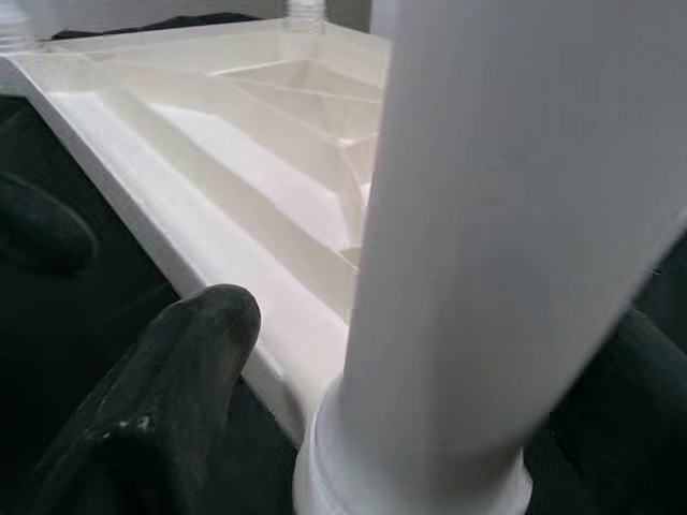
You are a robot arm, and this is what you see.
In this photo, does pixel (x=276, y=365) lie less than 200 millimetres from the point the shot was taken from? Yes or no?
Yes
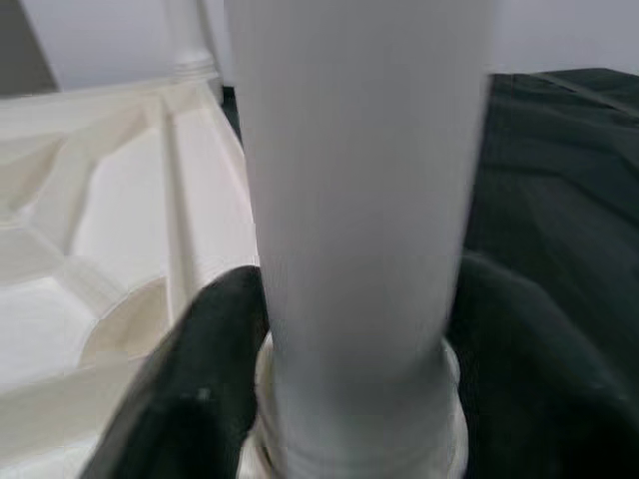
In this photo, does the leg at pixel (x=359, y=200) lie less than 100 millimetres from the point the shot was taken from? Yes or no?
Yes
